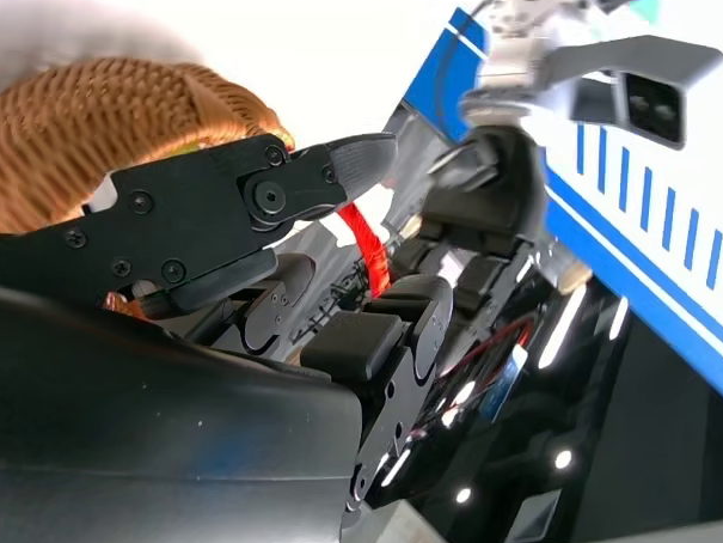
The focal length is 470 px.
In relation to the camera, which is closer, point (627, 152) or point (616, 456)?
point (627, 152)

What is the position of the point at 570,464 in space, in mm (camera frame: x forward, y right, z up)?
(3505, 1575, -1454)

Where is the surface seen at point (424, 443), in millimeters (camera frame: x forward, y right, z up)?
(4999, 675, -1826)

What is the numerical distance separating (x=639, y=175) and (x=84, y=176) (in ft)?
3.739

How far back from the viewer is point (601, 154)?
107.2 centimetres

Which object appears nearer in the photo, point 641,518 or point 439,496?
point 641,518

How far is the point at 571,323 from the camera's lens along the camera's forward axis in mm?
4917

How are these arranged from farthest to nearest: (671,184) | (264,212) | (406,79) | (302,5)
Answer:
(671,184) > (406,79) > (302,5) > (264,212)

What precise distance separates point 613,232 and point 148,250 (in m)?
1.262

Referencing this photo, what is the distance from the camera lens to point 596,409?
12.229ft

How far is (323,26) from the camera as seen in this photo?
40.0cm

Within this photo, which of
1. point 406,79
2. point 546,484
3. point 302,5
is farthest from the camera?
point 546,484

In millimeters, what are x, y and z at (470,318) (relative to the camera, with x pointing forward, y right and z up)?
(313, 72, -31)

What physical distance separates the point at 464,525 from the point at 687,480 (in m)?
1.980

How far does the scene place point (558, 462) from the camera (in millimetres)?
3628

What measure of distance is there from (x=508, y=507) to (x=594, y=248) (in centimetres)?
346.2

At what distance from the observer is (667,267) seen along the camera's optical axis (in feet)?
3.625

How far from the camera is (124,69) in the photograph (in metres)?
0.210

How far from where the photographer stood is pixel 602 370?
4048 millimetres

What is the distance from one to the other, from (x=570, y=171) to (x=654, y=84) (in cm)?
95.5

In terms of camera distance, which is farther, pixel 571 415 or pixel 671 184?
pixel 571 415

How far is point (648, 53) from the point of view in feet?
0.879

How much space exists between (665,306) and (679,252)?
14.8 centimetres
